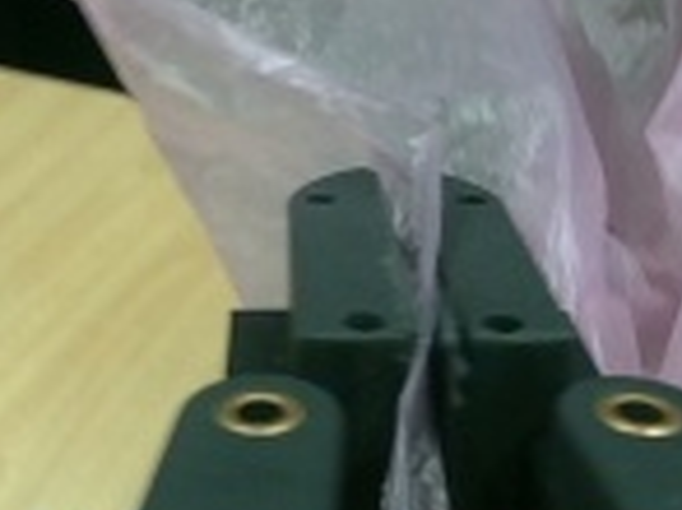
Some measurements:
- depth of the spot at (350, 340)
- 8.3 centimetres.
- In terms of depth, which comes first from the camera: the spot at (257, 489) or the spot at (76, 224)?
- The spot at (257, 489).
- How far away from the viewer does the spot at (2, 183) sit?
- 54.7 centimetres.
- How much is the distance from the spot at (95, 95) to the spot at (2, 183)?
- 11.6 centimetres.
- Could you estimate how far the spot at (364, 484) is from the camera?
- 8.6 centimetres.
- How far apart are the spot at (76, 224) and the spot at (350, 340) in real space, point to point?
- 45.7 centimetres.
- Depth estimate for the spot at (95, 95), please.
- 64.0 centimetres.
